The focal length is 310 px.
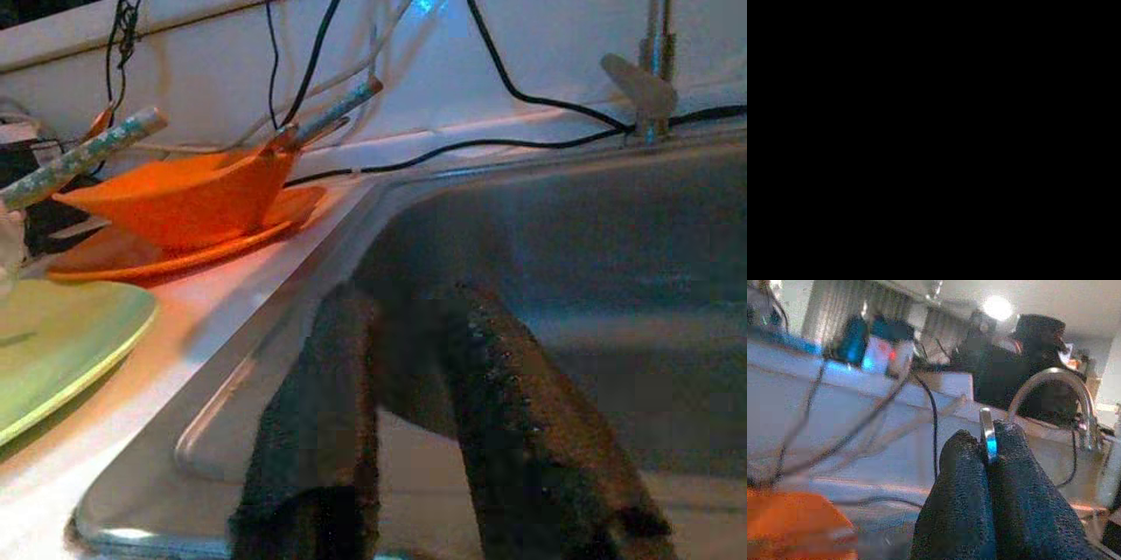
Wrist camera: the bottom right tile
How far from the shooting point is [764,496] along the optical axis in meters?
0.385

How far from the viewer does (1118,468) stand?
2.039 ft

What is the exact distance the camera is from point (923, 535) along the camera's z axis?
0.062m

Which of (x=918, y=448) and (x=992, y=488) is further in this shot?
(x=918, y=448)

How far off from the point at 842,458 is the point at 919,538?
0.474 metres

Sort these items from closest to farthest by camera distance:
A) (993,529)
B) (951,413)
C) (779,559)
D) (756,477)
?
1. (993,529)
2. (779,559)
3. (756,477)
4. (951,413)

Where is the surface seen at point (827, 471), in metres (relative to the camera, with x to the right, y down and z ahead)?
(-0.173, 0.084, 0.510)

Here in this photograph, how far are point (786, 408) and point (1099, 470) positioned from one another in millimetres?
692

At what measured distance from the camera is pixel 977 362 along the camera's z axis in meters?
0.683

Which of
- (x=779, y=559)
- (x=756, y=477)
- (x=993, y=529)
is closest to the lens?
(x=993, y=529)

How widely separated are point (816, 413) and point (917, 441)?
6.90 inches

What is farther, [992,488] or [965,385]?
[965,385]

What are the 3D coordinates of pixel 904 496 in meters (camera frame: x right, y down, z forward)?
(-0.054, 0.141, 0.564)

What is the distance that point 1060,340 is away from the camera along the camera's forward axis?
744 mm

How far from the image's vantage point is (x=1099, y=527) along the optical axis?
639mm

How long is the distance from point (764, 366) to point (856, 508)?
257 millimetres

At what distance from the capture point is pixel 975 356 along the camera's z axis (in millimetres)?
696

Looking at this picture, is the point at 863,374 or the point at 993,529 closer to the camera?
the point at 993,529

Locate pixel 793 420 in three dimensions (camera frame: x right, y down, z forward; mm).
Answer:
(-209, 1, 469)

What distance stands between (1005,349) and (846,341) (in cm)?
34.4

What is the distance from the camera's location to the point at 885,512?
0.523 m

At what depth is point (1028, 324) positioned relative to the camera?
74.0 cm

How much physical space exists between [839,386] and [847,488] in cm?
17.0
